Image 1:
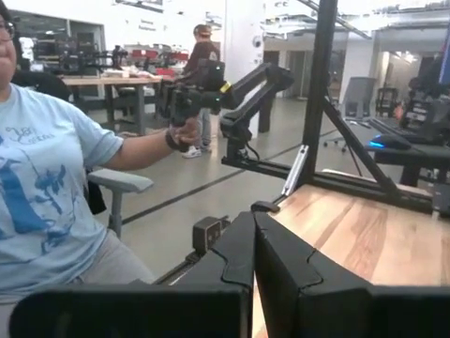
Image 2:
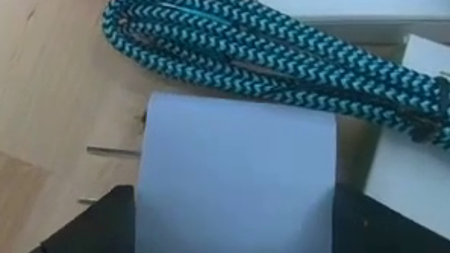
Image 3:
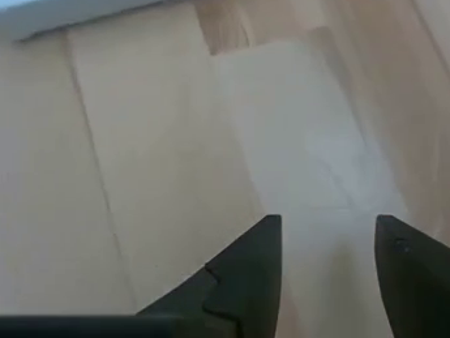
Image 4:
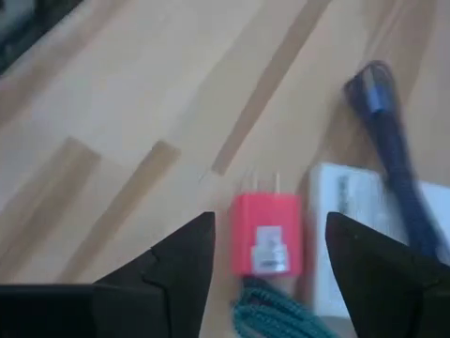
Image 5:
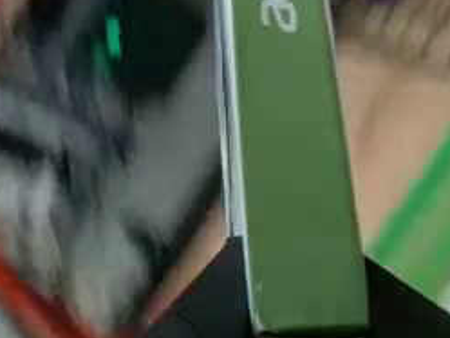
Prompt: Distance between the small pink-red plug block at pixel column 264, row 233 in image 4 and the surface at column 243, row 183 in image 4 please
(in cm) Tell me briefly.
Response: approx 5 centimeters

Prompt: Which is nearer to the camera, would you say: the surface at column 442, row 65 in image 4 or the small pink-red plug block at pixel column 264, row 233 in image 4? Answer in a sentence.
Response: The small pink-red plug block at pixel column 264, row 233 in image 4 sits closer.

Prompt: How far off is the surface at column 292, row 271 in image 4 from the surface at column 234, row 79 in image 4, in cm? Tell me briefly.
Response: Close to 13 centimeters.

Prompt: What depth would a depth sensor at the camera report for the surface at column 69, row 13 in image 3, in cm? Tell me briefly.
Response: Maybe 15 centimeters.

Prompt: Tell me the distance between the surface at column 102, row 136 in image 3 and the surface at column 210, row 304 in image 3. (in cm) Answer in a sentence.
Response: My estimate is 9 centimeters.

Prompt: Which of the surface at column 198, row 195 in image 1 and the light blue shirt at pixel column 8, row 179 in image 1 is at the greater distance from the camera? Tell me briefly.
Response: The surface at column 198, row 195 in image 1, by depth.

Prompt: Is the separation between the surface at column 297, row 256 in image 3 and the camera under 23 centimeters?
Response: Yes

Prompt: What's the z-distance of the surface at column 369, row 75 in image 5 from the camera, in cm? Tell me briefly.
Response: About 40 centimeters from the camera.

